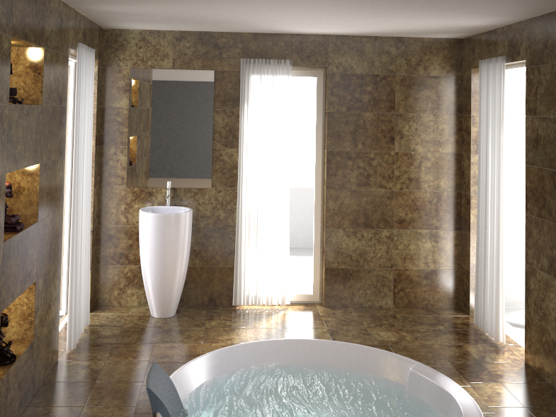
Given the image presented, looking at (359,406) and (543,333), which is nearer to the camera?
(359,406)

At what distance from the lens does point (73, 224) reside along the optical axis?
452 centimetres

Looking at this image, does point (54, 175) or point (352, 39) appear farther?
point (352, 39)

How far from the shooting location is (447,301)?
236 inches

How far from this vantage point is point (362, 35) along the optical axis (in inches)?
218

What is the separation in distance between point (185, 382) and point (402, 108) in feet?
10.2

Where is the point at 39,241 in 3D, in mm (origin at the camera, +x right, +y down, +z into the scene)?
(-1475, 197, 3843)

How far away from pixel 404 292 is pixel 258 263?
137cm

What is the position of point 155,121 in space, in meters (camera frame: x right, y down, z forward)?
(-1.11, -0.78, 5.49)

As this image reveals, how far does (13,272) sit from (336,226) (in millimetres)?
3100

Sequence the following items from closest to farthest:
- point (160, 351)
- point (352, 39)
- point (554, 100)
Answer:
1. point (554, 100)
2. point (160, 351)
3. point (352, 39)

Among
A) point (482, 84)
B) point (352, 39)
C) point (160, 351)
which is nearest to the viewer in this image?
point (160, 351)

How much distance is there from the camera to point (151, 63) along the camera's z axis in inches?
213

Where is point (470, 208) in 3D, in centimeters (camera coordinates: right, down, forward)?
(172, -2, 566)

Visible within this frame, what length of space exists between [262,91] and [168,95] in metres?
0.86

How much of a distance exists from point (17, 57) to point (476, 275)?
4.02 m

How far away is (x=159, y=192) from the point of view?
560 centimetres

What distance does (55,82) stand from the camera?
12.8 ft

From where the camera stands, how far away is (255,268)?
573 cm

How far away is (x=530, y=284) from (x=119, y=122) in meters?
3.58

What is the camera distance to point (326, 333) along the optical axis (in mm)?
5256

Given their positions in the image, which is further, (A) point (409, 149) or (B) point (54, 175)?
(A) point (409, 149)

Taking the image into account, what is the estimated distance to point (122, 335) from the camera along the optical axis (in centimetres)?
504
